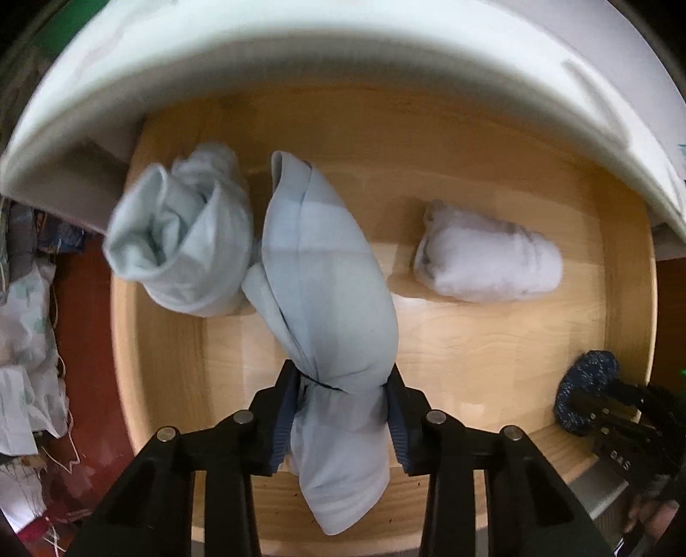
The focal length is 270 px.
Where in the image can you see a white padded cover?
(343, 63)

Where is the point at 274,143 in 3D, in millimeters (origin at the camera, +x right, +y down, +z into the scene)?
(-45, -91, 156)

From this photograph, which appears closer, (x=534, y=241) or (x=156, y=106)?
(x=156, y=106)

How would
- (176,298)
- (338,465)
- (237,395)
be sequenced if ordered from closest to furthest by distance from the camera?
(176,298), (338,465), (237,395)

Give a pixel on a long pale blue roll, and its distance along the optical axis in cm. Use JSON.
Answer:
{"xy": [326, 291], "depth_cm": 9.3}

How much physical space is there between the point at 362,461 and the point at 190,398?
0.097 meters

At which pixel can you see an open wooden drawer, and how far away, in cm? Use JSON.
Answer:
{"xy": [494, 343], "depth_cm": 15.8}

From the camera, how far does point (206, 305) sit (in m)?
0.076

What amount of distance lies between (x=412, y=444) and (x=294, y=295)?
6.2 cm

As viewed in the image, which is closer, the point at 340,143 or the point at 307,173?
the point at 307,173

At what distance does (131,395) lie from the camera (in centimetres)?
7.2

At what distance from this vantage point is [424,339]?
0.154m

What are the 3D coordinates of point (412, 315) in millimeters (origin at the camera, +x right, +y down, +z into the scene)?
(42, 22, 154)

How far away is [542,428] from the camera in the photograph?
0.158 metres

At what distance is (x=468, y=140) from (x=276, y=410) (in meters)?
0.213

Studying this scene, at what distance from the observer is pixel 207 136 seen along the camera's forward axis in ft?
0.434

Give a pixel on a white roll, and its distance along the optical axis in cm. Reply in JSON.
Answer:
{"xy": [489, 266], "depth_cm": 11.5}

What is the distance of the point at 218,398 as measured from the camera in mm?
139

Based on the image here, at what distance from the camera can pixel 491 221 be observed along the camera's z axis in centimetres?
12.9

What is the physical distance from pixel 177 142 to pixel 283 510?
0.700 ft

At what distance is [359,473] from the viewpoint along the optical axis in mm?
89
